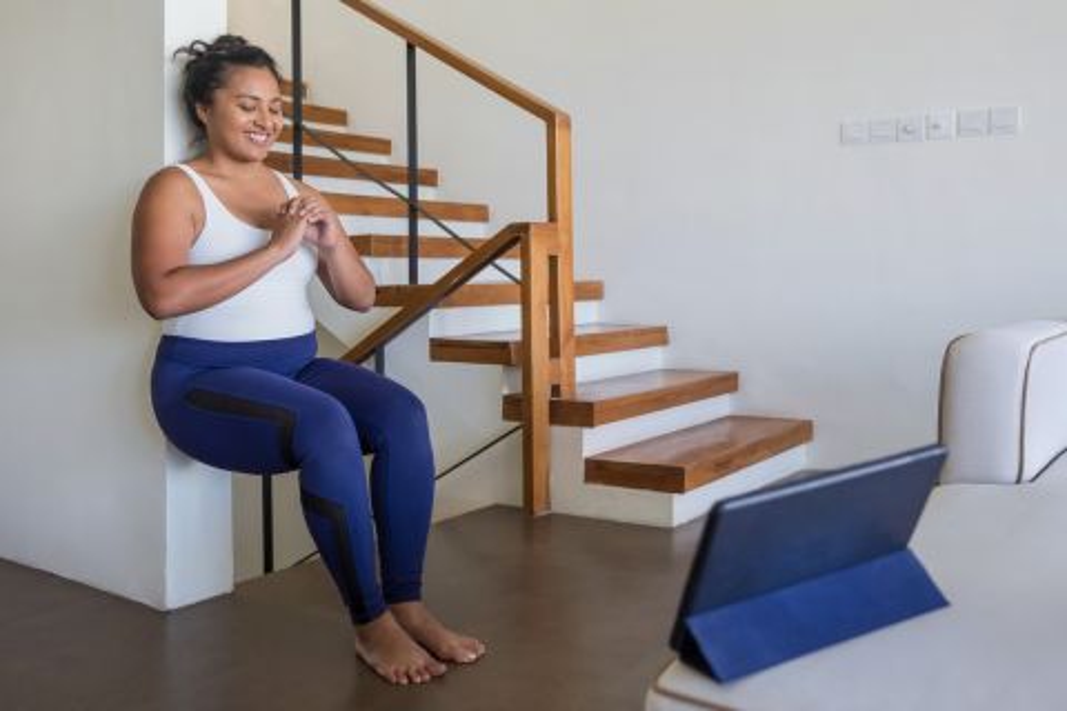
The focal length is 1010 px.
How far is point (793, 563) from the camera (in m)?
0.825
